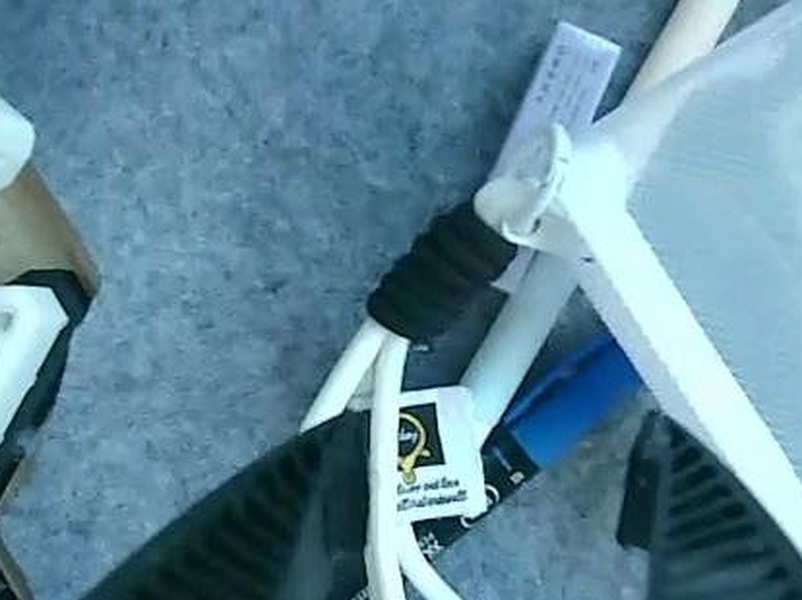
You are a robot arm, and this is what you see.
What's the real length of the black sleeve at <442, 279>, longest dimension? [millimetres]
Approximately 30 mm

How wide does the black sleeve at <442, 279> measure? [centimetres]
Approximately 1.7 cm

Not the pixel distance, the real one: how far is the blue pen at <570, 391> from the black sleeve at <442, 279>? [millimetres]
Approximately 43 mm

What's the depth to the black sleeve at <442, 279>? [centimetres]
Approximately 17.6 cm

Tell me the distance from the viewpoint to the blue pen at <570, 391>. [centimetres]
Approximately 19.5 cm

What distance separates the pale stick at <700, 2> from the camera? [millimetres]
Approximately 201 mm

